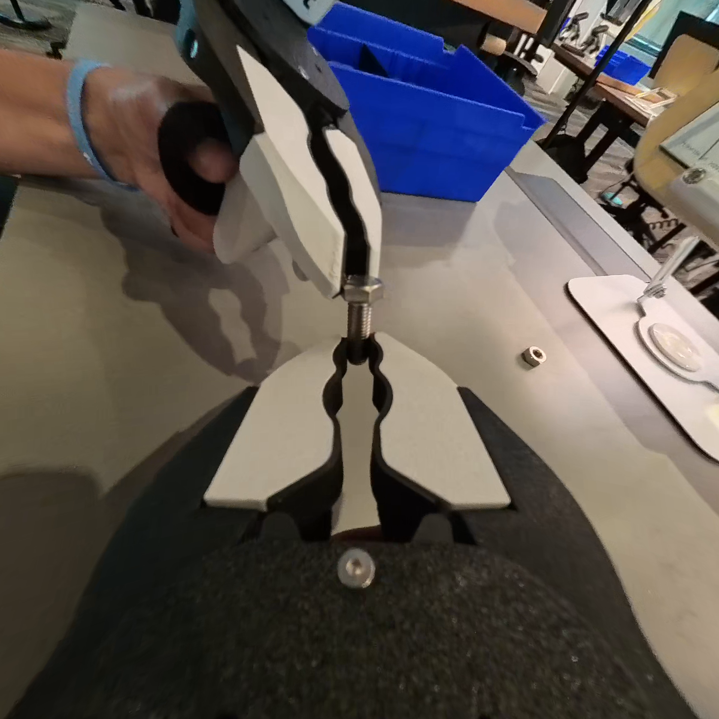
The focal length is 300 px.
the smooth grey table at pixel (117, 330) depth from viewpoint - 18.4 centimeters
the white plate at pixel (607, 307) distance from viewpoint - 35.2 centimeters
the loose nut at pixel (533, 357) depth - 26.4 centimeters
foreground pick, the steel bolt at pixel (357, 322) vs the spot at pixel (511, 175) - the steel bolt at pixel (357, 322)
